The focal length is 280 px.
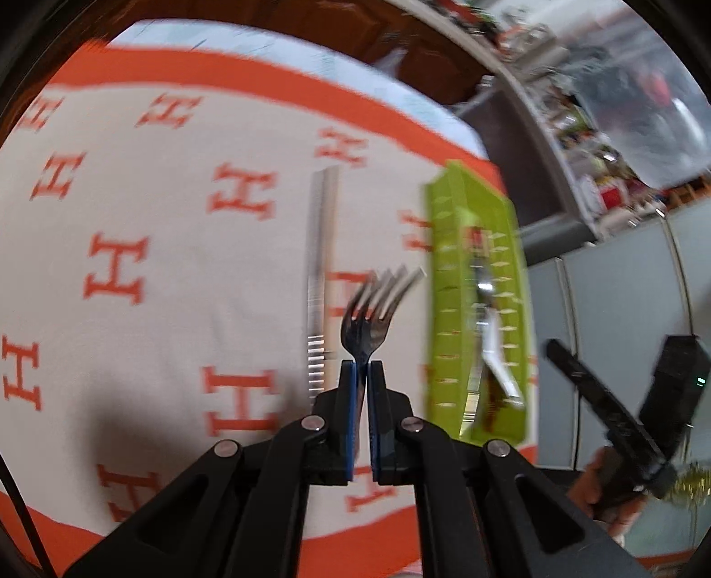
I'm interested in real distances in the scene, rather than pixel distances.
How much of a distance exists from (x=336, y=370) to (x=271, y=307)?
6.4cm

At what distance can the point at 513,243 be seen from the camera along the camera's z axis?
30.5 cm

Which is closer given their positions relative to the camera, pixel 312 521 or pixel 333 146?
pixel 312 521

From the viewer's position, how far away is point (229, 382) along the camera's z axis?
0.154 metres

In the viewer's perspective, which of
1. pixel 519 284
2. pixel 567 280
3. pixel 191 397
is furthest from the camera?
pixel 567 280

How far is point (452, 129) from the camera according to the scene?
420 mm

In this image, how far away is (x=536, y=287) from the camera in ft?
2.082

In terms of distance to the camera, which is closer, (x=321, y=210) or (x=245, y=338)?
(x=245, y=338)

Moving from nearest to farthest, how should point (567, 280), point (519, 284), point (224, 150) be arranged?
point (224, 150), point (519, 284), point (567, 280)

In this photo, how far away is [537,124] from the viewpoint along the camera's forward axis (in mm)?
580

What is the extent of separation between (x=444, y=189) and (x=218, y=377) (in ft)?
0.891

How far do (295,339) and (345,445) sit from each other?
12.6cm

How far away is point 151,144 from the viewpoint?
6.19 inches

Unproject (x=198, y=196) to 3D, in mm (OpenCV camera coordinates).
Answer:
(-114, -68, 172)

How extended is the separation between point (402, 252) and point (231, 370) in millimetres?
178

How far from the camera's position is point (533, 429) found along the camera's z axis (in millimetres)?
303

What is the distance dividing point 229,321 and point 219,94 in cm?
22.1

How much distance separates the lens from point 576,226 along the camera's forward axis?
53.1 cm

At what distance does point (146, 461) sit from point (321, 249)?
19.9cm

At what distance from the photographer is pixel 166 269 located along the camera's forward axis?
150 mm

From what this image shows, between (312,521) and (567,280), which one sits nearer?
(312,521)

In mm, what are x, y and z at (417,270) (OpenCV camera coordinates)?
(59, -18, 258)

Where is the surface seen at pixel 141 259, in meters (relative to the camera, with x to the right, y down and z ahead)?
(-0.140, -0.021, 0.142)
